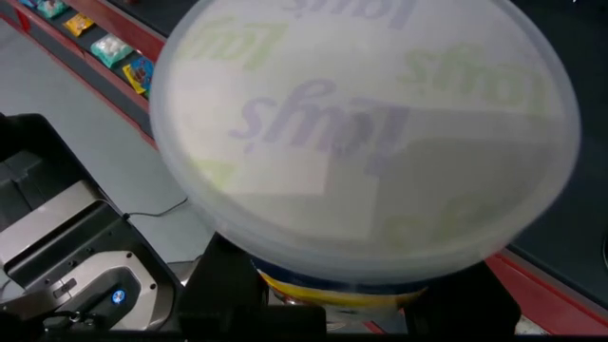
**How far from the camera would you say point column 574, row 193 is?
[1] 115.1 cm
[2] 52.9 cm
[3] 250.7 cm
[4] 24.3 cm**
4

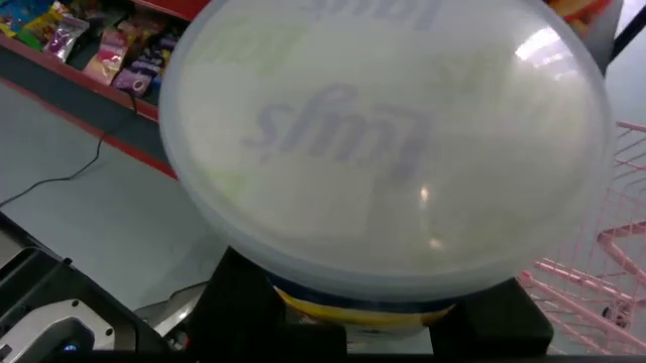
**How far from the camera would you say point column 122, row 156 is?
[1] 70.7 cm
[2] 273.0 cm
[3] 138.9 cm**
3

